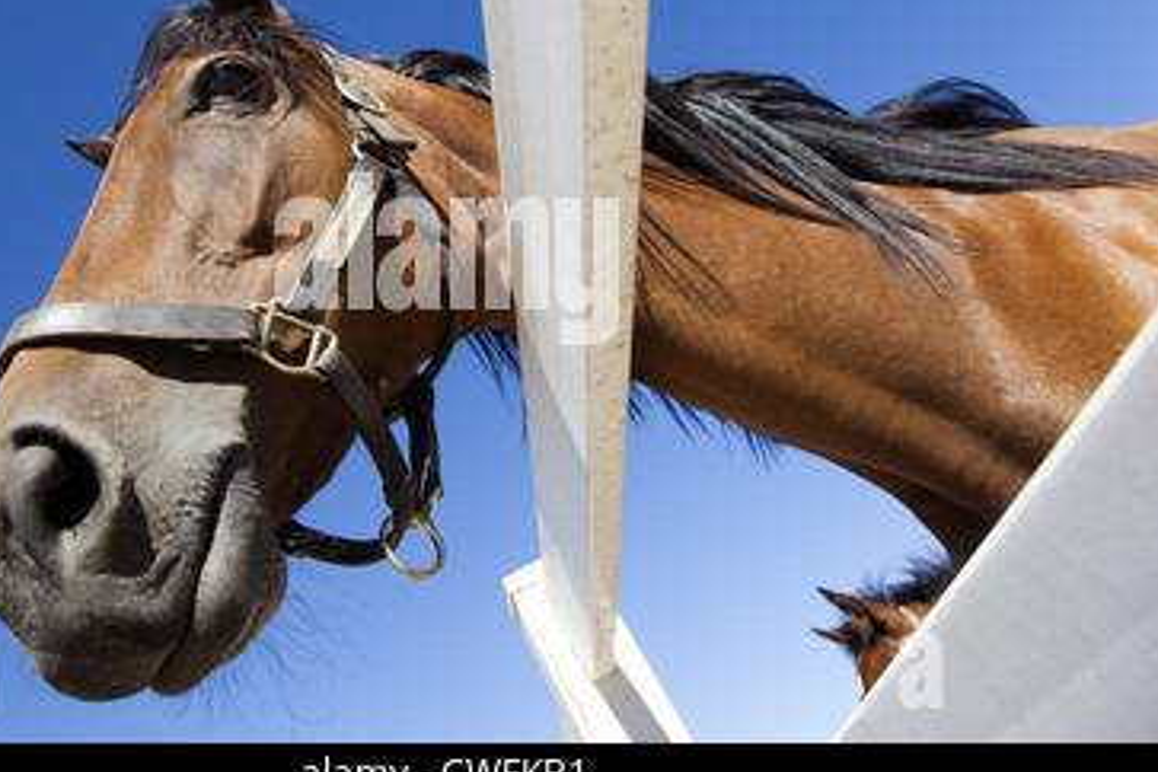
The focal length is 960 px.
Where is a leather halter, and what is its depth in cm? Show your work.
Pixel: (320, 339)
Edges: (326, 52), (429, 575)
Size in pixels = sqrt((429 - 326)^2 + (575 - 52)^2) = 533 px
True size: about 34.9 cm
Depth = focal length * true size / size in pixels = 960 * 34.9 / 533 = 62.9 cm
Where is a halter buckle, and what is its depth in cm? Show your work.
Pixel: (311, 330)
Edges: (253, 307), (323, 374)
Size in pixels = sqrt((323 - 253)^2 + (374 - 307)^2) = 97 px
True size: about 6.3 cm
Depth = focal length * true size / size in pixels = 960 * 6.3 / 97 = 62.4 cm
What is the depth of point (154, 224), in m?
0.652
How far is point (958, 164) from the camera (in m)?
0.764
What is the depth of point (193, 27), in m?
0.754
